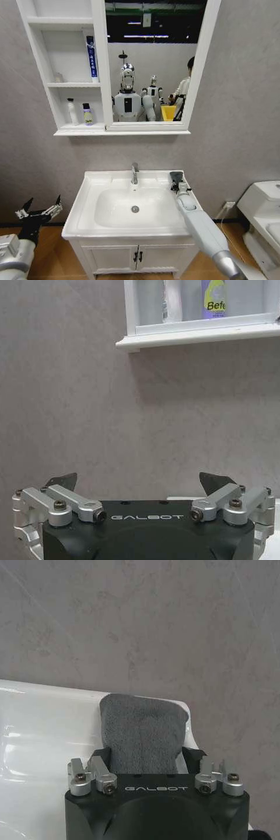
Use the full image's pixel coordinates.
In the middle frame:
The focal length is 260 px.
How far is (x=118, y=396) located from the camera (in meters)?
0.66

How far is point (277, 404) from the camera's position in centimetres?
61.5

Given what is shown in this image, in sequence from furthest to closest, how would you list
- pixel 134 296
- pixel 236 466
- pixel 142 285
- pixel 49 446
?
pixel 49 446 > pixel 236 466 > pixel 142 285 > pixel 134 296

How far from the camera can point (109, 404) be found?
0.67m

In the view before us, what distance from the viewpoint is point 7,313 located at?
0.66m

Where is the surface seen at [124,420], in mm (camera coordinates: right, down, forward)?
(-41, 1, 670)

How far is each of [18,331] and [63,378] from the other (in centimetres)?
17.2

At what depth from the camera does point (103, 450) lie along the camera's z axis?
0.69 meters

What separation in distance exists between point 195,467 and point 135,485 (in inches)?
6.38

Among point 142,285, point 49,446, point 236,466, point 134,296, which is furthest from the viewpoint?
point 49,446

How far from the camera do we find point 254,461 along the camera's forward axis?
0.65 m

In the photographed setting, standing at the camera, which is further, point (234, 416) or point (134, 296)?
point (234, 416)

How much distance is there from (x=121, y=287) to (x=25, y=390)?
1.187 feet

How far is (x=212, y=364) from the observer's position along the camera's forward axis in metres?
0.62

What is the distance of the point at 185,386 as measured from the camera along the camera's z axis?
0.64 m

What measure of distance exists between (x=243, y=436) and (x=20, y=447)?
0.59m

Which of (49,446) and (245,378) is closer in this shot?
(245,378)

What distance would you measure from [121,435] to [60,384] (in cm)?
20.4

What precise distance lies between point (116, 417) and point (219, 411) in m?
0.25

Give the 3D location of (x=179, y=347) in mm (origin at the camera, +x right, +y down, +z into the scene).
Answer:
(91, -170, 621)

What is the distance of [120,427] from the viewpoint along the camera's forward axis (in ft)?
2.21

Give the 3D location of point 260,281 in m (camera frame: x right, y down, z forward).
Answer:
(0.256, -0.295, 0.569)

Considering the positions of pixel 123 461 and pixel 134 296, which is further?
pixel 123 461
